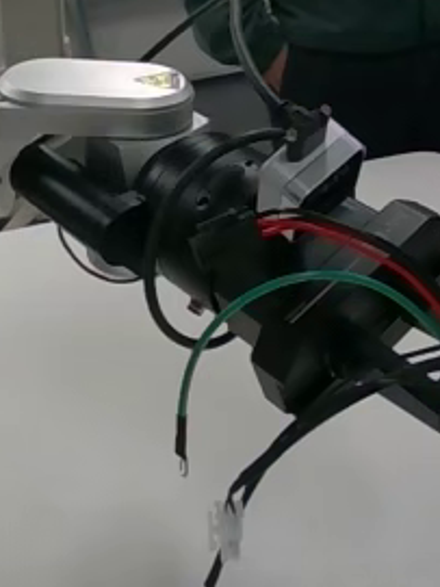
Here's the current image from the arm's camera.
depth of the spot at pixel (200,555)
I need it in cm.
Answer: around 54.9 centimeters
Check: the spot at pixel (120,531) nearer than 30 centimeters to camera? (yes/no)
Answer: no
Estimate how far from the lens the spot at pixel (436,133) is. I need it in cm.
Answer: around 124.3 centimeters
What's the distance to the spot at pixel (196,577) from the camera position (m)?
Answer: around 0.533 meters
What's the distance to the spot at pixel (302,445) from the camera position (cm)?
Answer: around 62.6 centimeters
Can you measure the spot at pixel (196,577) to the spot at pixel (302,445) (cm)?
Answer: around 13.5 centimeters
